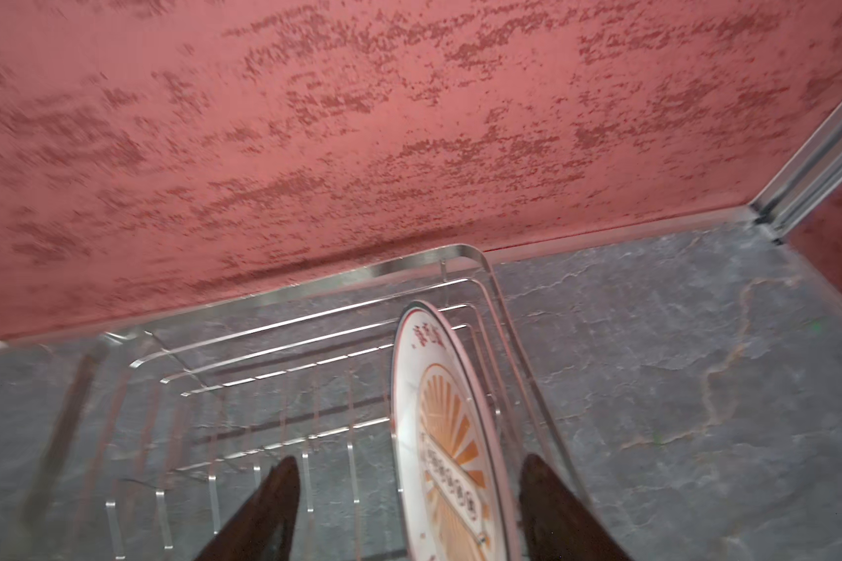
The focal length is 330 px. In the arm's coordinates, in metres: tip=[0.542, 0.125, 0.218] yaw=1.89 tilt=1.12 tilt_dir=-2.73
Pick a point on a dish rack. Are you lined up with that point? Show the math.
Dish rack: pixel (248, 381)
Going straight down, the gripper lands at: (440, 516)
Error right in the picture ≈ -0.193 m
Error up in the picture ≈ 0.117 m
Picture right, in the arm's axes = (cos(yaw), sin(yaw)) = (cos(1.89), sin(1.89)) = (-0.314, 0.949)
Picture up, in the arm's axes = (-sin(yaw), cos(yaw)) = (-0.949, -0.314)
Move = error right × picture right + error up × picture up = -0.193 × (-0.314, 0.949) + 0.117 × (-0.949, -0.314) = (-0.050, -0.220) m
New position = tip + move = (0.542, 0.125) + (-0.050, -0.220) = (0.492, -0.095) m
Length of the move = √((-0.050)² + (-0.220)²) = 0.226 m
Lined up (within 0.02 m)? 0.226 ≥ 0.02, so no
